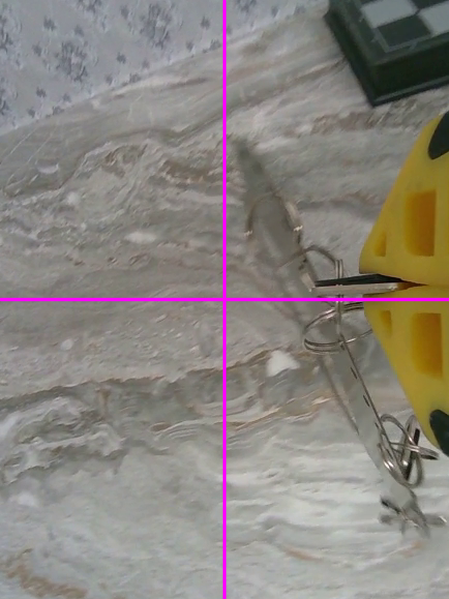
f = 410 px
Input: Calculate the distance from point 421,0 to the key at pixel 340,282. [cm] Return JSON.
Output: {"result_cm": 42.0}
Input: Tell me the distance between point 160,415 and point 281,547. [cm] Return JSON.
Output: {"result_cm": 11.3}
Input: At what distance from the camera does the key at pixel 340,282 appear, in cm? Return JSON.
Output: {"result_cm": 8.8}
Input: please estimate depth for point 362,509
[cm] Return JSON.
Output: {"result_cm": 22.8}
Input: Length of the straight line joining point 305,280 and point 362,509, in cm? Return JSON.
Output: {"result_cm": 15.5}
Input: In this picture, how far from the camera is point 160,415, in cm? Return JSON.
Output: {"result_cm": 28.8}
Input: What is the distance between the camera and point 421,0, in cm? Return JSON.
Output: {"result_cm": 36.3}
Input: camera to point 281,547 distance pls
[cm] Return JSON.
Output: {"result_cm": 23.1}
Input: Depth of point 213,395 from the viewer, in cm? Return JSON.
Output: {"result_cm": 28.4}
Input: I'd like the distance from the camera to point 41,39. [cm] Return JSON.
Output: {"result_cm": 47.8}
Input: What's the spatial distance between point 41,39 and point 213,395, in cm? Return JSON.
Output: {"result_cm": 47.6}
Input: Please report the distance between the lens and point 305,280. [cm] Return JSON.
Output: {"result_cm": 30.6}
